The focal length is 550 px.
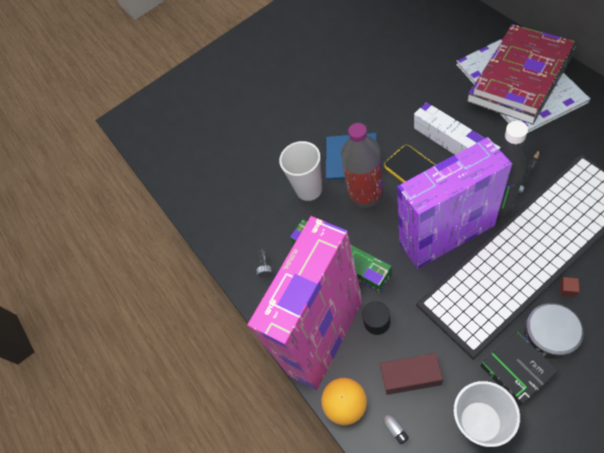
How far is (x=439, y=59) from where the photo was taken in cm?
123.5

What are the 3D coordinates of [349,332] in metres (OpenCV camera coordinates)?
(0.084, 0.188, 0.979)

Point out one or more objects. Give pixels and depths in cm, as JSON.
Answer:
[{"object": "can", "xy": [554, 330], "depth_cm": 88.8}, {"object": "book", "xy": [523, 69], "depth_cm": 111.7}, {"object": "cube", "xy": [569, 287], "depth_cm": 92.7}, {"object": "box", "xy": [451, 202], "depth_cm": 85.5}]

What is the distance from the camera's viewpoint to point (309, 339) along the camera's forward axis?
30.92 inches

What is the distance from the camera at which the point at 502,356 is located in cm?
88.9

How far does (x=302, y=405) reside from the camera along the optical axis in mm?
1786

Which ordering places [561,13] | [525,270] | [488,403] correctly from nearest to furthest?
[488,403], [525,270], [561,13]

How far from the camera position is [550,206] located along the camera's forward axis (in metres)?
1.008

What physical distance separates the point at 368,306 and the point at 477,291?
19.0 centimetres

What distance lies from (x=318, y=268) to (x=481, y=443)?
1.139 ft

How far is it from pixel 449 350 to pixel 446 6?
2.702 ft

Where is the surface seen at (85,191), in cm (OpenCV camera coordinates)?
(-92.6, -15.1, 235.6)

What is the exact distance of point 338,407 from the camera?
0.860 meters

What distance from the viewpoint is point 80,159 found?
2.447 m

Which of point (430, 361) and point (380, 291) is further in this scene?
point (380, 291)

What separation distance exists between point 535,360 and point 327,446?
1.002 metres

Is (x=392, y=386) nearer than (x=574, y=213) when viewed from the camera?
Yes

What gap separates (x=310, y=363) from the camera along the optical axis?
0.838 metres
